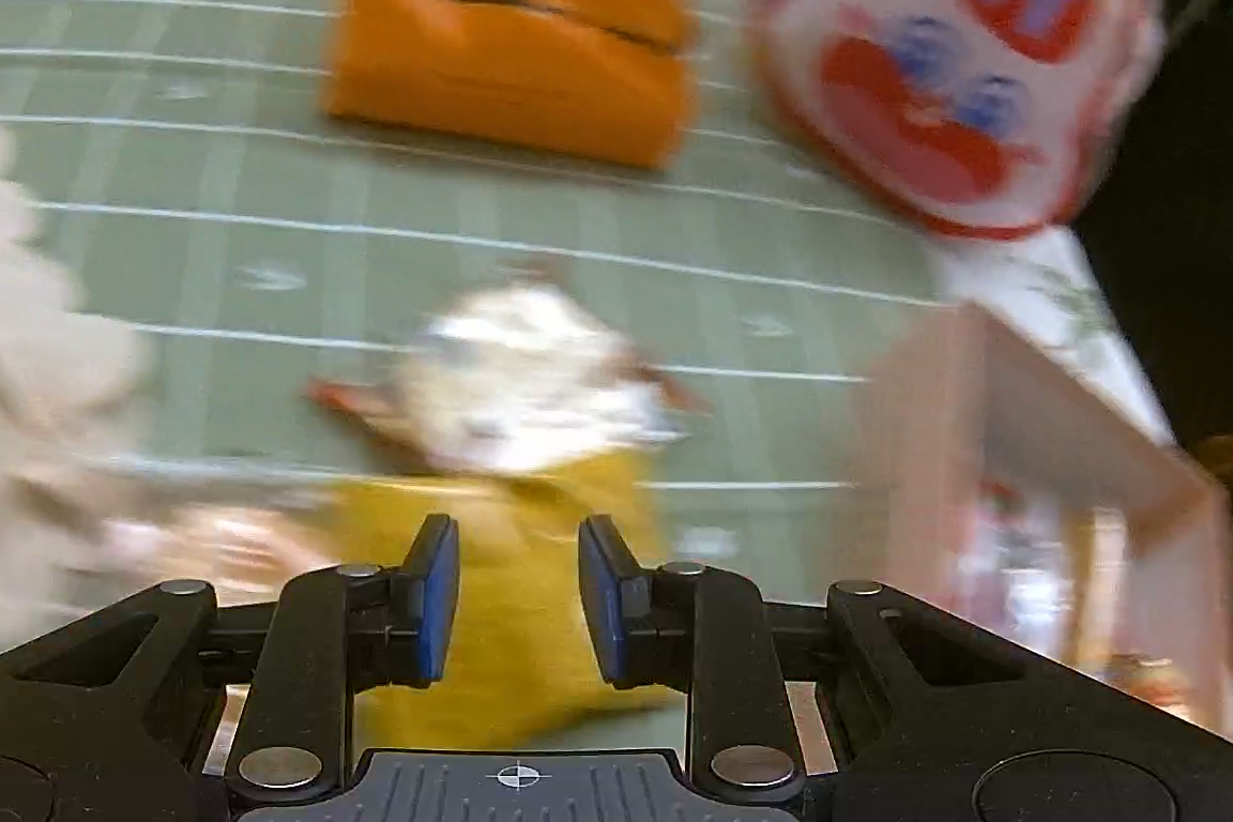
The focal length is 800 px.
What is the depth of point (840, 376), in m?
0.319
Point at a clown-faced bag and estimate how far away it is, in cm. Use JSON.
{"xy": [962, 31], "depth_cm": 31.4}
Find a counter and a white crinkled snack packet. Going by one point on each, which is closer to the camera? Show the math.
Counter: pixel (256, 191), depth: about 28.5 cm
White crinkled snack packet: pixel (524, 384), depth: about 25.0 cm
Comparison: 25.0 < 28.5
Closer to the camera: white crinkled snack packet
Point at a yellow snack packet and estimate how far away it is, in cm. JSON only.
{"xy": [504, 598], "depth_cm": 19.2}
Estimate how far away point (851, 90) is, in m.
0.357
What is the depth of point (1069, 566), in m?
0.275
